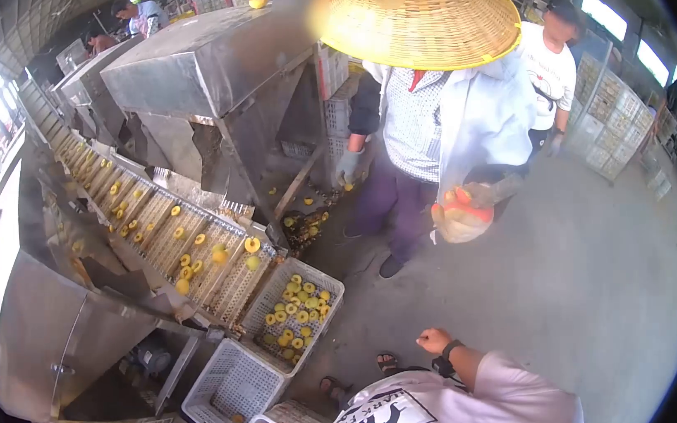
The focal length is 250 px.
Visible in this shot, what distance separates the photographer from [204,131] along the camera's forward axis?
0.794 metres

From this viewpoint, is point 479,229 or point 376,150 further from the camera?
point 376,150

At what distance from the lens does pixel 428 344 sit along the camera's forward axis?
60.0 cm

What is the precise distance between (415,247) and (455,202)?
0.960 metres

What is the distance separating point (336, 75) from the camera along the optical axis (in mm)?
1237

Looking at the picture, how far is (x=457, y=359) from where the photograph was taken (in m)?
0.472

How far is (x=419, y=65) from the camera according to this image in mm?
263

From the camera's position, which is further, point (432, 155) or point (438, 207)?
point (432, 155)

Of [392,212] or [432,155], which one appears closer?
[432,155]

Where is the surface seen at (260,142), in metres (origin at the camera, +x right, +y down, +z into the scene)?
(-0.293, -0.262, 0.905)

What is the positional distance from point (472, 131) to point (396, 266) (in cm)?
104.4

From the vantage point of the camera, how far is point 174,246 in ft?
3.463

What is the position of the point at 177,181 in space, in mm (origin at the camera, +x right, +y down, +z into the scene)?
(-865, -160, 1160)

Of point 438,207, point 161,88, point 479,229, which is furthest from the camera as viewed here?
point 161,88

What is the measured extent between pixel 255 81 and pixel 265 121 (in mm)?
180

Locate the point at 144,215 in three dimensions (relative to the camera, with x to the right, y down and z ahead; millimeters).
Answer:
(-1135, 32, 1169)

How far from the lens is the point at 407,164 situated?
2.316 ft

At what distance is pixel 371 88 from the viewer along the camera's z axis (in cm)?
78.1

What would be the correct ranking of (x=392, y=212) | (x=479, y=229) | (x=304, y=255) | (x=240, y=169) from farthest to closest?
(x=304, y=255) > (x=392, y=212) > (x=240, y=169) > (x=479, y=229)

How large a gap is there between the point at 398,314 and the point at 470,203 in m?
1.150

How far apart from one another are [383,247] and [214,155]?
1017 mm

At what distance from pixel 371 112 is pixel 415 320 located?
1081mm

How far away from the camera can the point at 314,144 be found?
4.659 ft
